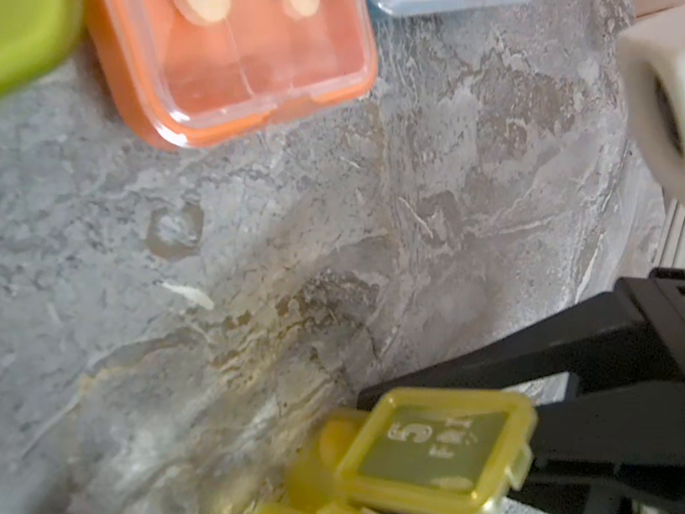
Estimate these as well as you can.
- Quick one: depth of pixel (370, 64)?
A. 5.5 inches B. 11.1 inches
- A. 5.5 inches
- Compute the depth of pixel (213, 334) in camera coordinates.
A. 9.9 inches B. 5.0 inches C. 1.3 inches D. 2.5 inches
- B. 5.0 inches
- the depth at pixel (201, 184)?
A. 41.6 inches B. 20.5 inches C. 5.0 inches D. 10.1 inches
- C. 5.0 inches
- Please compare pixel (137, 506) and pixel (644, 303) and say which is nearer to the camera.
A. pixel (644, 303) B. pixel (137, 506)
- B. pixel (137, 506)
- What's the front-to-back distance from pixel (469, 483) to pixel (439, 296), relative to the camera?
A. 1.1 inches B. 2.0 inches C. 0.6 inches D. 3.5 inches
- D. 3.5 inches
